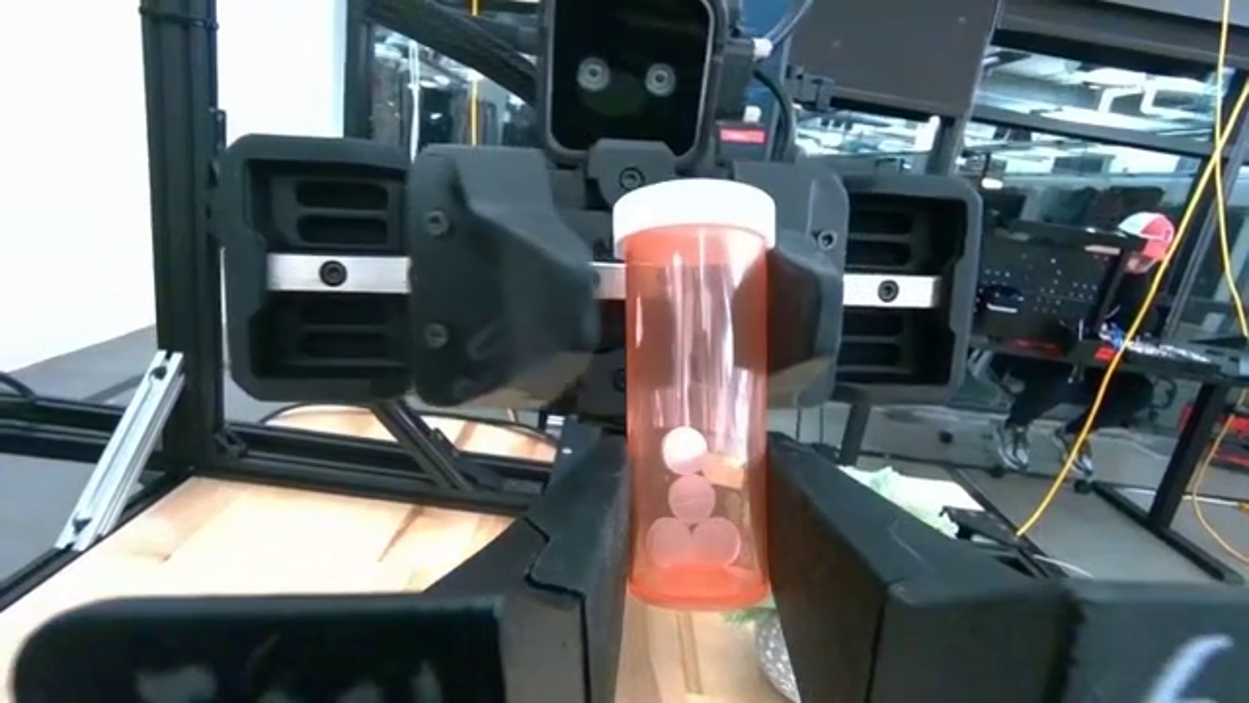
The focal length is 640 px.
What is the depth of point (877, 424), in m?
3.29
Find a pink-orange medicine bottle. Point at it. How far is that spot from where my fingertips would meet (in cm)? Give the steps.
Where the fingertips would meet: pixel (699, 459), depth ≈ 10.9 cm
Pink-orange medicine bottle: pixel (695, 223), depth ≈ 10.1 cm
Forward = object depth − fingertip depth = 10.1 − 10.9 = -0.8 cm
Right of the fingertips ≈ -0.1 cm
Down from the fingertips ≈ -3.9 cm
Distance = √(forward² + right² + down²) = √((-0.8)² + (-0.1)² + (-3.9)²) = 4.0 cm
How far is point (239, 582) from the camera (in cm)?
41.3
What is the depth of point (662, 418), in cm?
9.8
